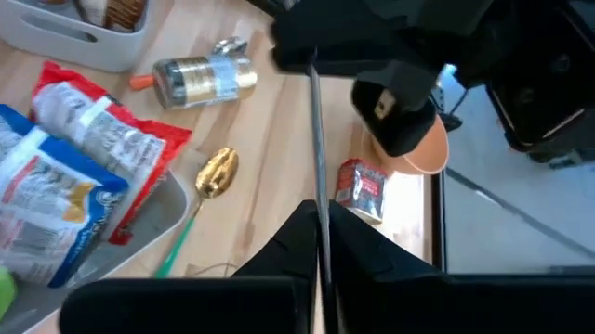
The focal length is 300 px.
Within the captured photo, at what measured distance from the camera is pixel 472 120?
2525 millimetres

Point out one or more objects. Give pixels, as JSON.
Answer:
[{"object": "thin metal rod", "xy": [316, 131]}]

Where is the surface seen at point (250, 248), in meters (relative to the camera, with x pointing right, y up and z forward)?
(-0.056, -0.102, 0.372)

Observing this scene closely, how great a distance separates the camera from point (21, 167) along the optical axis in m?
0.200

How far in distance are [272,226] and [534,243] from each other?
2879mm

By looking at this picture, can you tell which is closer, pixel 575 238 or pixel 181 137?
pixel 181 137

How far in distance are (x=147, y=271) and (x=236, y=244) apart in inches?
3.91

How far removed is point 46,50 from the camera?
0.305 metres

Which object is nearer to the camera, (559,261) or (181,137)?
(181,137)

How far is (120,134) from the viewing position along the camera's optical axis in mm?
233

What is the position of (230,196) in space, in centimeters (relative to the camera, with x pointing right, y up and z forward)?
(-8.2, -3.9, 37.9)

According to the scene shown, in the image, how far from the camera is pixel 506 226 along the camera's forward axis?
7.573ft

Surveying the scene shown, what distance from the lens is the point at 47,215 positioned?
21.3cm

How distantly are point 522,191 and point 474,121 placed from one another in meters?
0.750

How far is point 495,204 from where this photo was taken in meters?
2.322

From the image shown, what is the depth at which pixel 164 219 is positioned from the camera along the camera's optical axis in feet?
0.978

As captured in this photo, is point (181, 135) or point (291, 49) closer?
point (291, 49)

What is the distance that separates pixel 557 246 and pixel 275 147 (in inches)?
127.82
